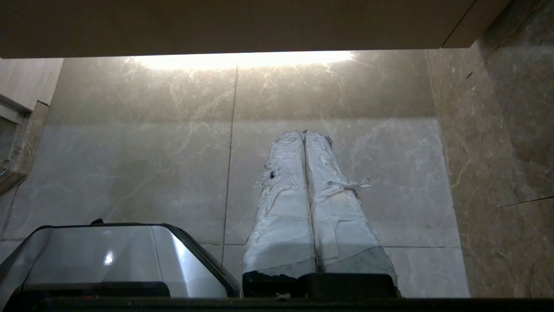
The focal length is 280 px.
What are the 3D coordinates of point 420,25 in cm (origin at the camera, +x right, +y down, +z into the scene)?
(25.6, -24.2, 50.4)

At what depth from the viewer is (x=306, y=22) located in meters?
0.497

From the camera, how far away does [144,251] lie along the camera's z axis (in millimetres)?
420

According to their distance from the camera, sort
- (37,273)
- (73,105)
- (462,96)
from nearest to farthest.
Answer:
(37,273) < (462,96) < (73,105)

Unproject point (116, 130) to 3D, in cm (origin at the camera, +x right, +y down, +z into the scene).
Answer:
(-43.1, -7.6, 72.7)

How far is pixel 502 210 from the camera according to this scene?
490mm

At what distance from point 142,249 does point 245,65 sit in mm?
520

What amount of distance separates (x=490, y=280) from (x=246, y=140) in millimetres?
574

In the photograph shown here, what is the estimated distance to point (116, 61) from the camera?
795 millimetres

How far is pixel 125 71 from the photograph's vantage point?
78.1 centimetres

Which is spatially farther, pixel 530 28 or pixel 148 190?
pixel 148 190

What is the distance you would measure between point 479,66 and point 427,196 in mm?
285

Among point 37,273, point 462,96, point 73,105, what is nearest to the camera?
point 37,273

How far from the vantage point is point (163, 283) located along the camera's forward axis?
0.404m

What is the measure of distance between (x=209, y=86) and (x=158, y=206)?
0.331 metres

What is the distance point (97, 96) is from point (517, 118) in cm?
95.5

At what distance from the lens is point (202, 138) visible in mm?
695

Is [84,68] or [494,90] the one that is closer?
[494,90]

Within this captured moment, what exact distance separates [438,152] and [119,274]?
687 mm

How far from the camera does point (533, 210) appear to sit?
42.7 cm

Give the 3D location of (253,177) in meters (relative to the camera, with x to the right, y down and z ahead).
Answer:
(-0.063, 0.043, 0.652)

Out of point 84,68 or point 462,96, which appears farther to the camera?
point 84,68

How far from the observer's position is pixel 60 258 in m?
0.425
